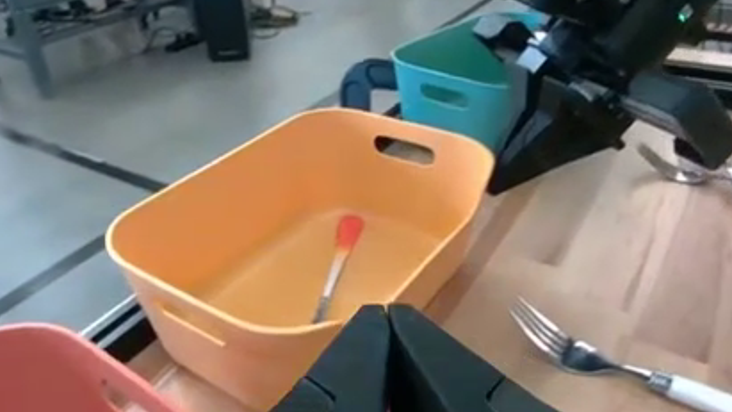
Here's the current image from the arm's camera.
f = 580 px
**Which one is farther, camera-wise: point column 214, row 213 or point column 105, row 223?**
point column 105, row 223

**Can you tell if point column 362, row 4 is more than 8m away from the camera? Return a boolean.**
False

**I'd like to know which is nearer the camera: point column 130, row 50 or point column 120, row 134.**
point column 120, row 134

**How far does point column 56, row 318 lie from the point of view of this shot? (in m)**
1.60

**Point column 360, row 13: more than 3m from the lens or not? Return a boolean.**
True

